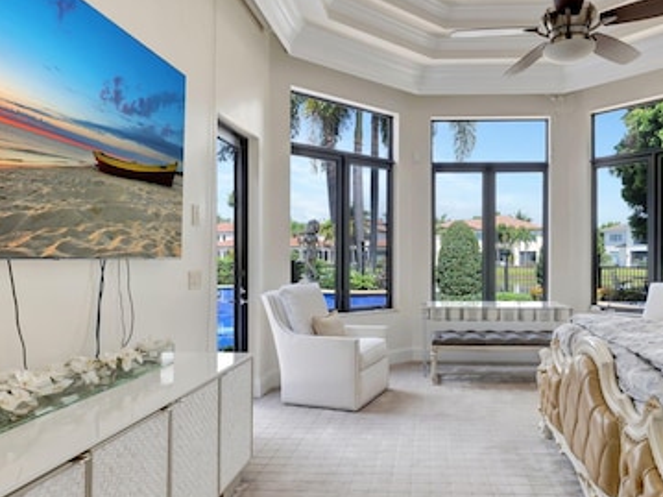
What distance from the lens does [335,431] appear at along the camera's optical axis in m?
3.62

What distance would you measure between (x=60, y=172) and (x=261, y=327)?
2.78 metres

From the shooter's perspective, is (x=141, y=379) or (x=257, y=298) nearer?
(x=141, y=379)

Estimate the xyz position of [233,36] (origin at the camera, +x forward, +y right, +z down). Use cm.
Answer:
(401, -69, -158)

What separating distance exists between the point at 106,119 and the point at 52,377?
113 cm

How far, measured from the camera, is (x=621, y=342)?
2.12 metres

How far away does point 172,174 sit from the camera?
298cm

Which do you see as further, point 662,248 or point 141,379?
point 662,248

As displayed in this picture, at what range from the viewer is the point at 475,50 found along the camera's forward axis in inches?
210

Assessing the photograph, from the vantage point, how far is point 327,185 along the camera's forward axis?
5.64 meters

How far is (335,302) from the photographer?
5.63 meters

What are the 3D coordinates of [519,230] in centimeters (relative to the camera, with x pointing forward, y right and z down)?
(604, 234, -23)

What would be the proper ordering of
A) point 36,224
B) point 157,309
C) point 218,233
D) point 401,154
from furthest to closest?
point 401,154
point 218,233
point 157,309
point 36,224

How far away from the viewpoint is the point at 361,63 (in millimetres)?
5404

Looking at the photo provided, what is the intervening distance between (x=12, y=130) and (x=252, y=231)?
2.71 meters

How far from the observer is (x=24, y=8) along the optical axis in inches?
79.1

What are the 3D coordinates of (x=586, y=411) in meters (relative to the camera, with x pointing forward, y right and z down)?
(2.15, 1.15, 0.73)

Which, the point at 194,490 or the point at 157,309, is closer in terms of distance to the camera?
the point at 194,490

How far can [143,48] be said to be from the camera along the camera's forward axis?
2724 millimetres

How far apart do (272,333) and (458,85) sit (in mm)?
3486

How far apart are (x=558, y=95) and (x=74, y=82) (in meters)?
5.08

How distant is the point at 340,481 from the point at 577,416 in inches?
51.7

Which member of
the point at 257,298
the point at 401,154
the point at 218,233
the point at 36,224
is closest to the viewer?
the point at 36,224
